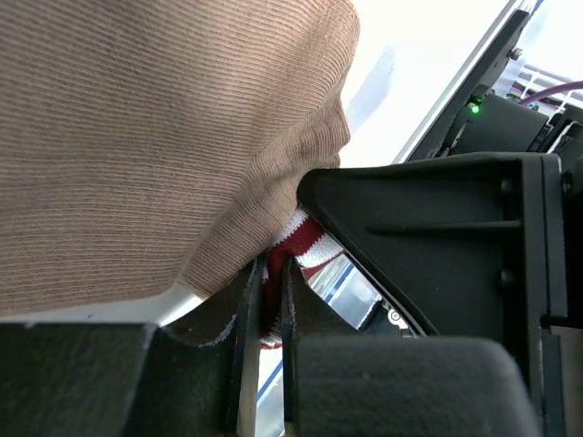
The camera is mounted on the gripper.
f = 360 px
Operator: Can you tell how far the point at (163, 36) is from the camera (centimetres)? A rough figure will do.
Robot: The camera is 7 centimetres from the point at (163, 36).
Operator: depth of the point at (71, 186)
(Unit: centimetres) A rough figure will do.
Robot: The camera is 7 centimetres from the point at (71, 186).
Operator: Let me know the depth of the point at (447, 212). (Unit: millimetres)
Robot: About 125 millimetres from the camera.
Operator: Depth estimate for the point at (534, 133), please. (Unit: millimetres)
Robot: 274 millimetres or so.
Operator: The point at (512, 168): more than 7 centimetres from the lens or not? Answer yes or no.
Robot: Yes
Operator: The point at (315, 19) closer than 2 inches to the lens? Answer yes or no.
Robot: No
